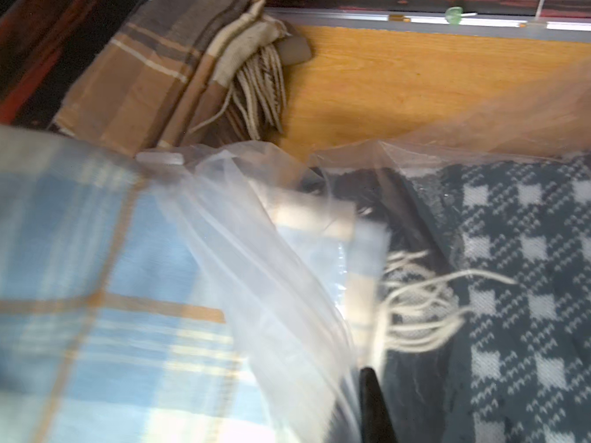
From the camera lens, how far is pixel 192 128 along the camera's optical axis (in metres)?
0.357

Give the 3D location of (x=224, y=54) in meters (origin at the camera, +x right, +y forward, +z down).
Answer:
(-0.078, 0.359, -0.181)

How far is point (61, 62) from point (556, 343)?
75.7 centimetres

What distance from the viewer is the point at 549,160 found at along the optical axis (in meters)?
0.213

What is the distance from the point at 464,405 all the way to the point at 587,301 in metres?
0.110

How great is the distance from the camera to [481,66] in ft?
1.076

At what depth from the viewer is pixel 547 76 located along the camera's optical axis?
0.943 ft

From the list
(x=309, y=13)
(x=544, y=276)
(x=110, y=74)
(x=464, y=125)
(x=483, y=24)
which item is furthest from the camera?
(x=309, y=13)

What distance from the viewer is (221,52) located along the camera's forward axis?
14.17 inches

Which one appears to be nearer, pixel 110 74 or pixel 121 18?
pixel 110 74

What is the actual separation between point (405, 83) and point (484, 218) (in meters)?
0.220

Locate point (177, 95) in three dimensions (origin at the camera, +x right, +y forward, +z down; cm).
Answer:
(-12.9, 36.2, -13.3)

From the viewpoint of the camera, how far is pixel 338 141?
37.3 centimetres

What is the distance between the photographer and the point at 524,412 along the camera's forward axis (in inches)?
6.75

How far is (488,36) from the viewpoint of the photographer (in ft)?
1.117

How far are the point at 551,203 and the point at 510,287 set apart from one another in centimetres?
7.0

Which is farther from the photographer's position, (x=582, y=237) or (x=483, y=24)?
(x=483, y=24)
